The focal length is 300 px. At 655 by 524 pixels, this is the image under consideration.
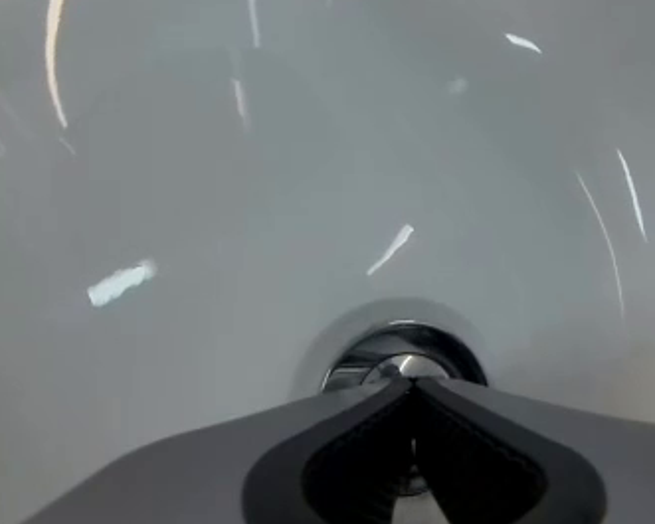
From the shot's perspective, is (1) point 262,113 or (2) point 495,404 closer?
(2) point 495,404

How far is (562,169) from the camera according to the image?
12.3 cm

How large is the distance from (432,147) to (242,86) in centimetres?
9.2

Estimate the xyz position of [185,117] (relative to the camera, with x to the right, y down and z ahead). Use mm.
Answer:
(-67, -63, 127)

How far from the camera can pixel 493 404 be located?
0.076m

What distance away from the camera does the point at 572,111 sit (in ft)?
0.402

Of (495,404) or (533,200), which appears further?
(533,200)

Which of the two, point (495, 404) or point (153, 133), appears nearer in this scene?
point (495, 404)

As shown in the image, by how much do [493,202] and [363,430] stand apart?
0.107 metres

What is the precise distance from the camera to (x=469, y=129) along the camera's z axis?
0.417ft

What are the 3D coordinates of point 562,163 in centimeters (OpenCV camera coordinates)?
(12.6, -5.4, 12.4)

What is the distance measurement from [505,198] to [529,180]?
20 millimetres

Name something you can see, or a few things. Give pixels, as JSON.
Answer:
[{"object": "stopper", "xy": [390, 368]}]

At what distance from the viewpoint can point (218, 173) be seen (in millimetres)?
124

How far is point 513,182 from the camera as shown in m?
0.121

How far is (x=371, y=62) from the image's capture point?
5.28 inches

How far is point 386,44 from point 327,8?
4.5 centimetres

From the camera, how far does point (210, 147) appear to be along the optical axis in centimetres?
12.5
